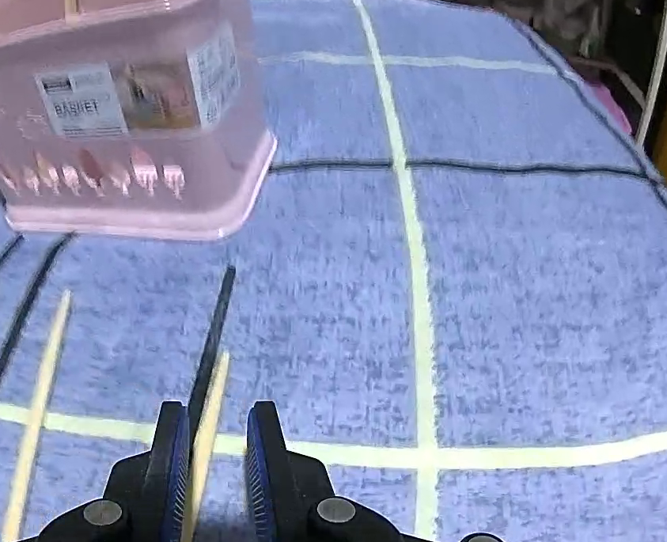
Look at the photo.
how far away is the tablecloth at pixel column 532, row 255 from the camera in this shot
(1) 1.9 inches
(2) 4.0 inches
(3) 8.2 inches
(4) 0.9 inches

(3)

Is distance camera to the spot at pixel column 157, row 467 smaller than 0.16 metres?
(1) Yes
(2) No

(1)

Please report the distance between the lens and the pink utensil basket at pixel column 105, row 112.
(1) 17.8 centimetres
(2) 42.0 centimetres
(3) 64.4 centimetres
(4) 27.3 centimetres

(1)

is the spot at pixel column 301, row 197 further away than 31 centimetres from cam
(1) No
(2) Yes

(1)

